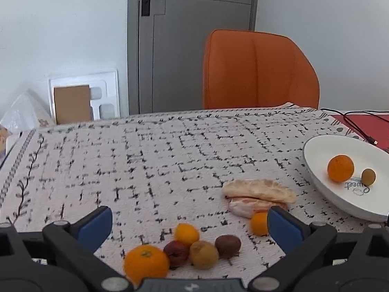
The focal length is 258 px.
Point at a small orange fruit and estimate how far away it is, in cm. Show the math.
Location: (187, 234)
Endpoints: (174, 228), (199, 239)
Apparent size = sqrt((199 - 174)^2 + (239 - 228)^2) = 27 px
Physical size: about 2.6 cm
Distance = focal length * physical size / apparent size = 258 * 2.6 / 27 = 24.8 cm
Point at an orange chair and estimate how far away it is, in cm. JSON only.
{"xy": [259, 69], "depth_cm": 85.0}
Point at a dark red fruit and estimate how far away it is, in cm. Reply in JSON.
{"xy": [175, 253], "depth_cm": 21.8}
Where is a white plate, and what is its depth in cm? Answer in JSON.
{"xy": [318, 155], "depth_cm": 36.7}
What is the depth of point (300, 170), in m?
0.374
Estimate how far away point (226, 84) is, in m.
0.746
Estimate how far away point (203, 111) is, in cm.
54.5
